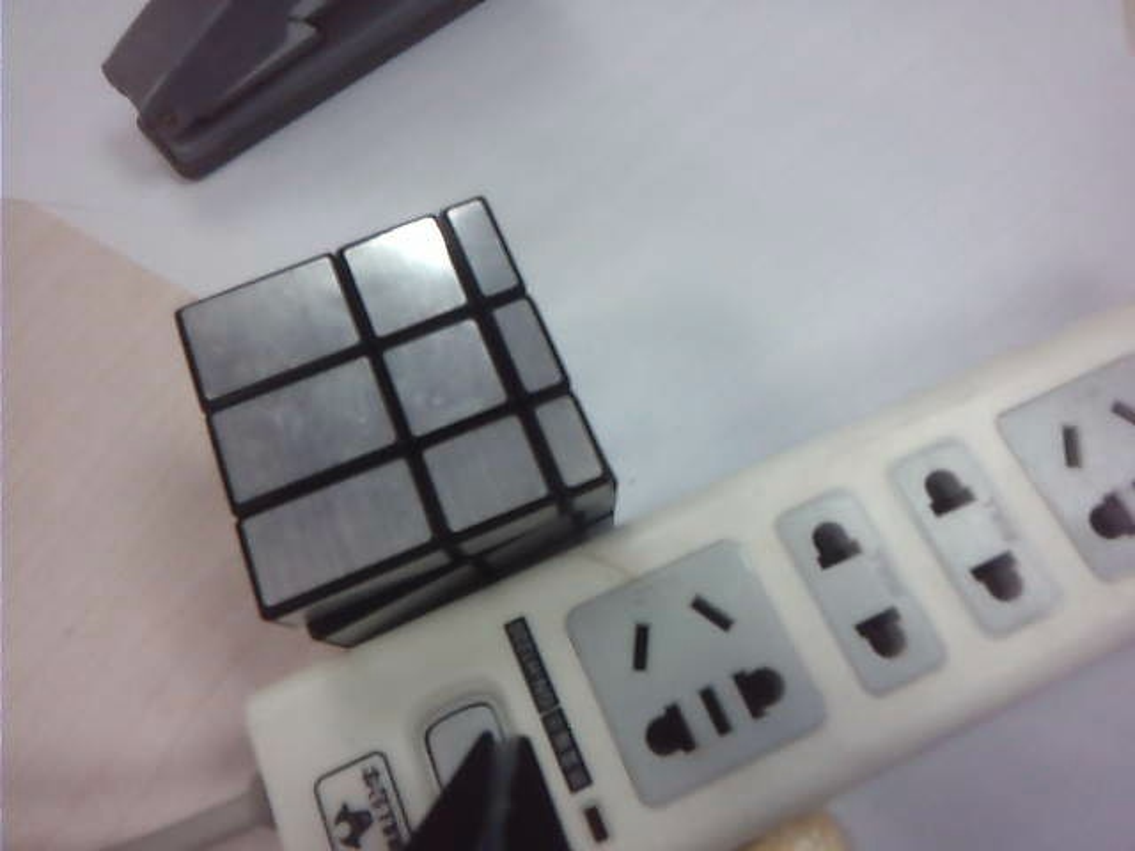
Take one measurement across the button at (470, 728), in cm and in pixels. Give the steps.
Real size ≈ 1.2 cm
Endpoints: (432, 760), (492, 711)
Size in pixels = √((492 - 432)² + (760 - 711)²) = 77 px
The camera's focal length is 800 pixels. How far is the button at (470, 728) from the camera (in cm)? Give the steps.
Depth = focal length × real size / size in pixels = 800 × 1.2 / 77 = 12.5 cm
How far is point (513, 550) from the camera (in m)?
0.139
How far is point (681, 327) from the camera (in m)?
0.197
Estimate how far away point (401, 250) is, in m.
0.140
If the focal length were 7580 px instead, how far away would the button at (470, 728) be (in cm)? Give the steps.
Depth = focal length × real size / size in pixels = 7580 × 1.2 / 77 = 118.1 cm
